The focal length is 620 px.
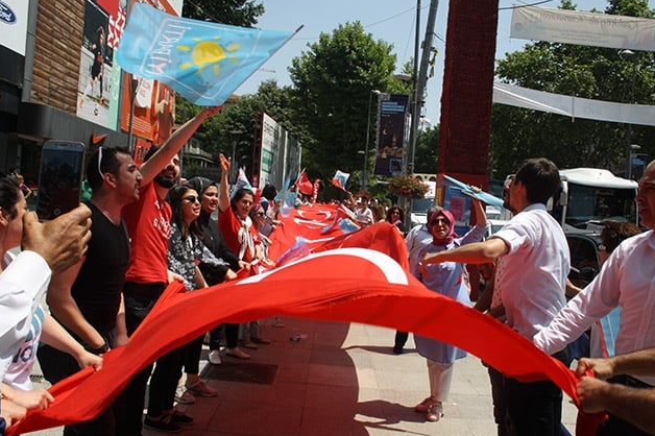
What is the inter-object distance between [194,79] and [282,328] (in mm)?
5412

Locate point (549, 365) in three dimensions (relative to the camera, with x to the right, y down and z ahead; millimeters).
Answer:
(852, 568, 2389)

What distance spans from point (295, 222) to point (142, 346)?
7.89 meters

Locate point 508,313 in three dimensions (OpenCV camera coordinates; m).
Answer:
(1.01, 0.53, 3.47)

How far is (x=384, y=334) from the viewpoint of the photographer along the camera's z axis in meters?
8.94

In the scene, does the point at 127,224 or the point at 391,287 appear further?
the point at 127,224

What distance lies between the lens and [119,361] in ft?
8.07

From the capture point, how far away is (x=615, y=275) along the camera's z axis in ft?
10.0

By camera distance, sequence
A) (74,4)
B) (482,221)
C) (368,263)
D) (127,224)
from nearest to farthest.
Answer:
1. (368,263)
2. (127,224)
3. (482,221)
4. (74,4)

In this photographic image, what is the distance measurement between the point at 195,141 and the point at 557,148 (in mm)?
50037

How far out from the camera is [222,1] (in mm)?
29726

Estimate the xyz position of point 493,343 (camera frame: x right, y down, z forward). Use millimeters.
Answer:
(660, 498, 2465)

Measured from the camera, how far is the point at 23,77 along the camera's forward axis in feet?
45.1

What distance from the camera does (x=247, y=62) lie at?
4351mm

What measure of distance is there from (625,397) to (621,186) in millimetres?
19629

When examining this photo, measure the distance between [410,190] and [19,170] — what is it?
993 centimetres

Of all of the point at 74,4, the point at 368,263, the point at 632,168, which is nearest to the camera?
the point at 368,263

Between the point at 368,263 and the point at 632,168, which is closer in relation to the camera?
the point at 368,263

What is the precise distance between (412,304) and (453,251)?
39.8 inches

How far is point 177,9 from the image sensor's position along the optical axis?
930 inches

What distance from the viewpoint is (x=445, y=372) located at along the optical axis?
5.53m

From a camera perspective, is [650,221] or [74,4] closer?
[650,221]

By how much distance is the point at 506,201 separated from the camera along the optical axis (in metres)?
4.52
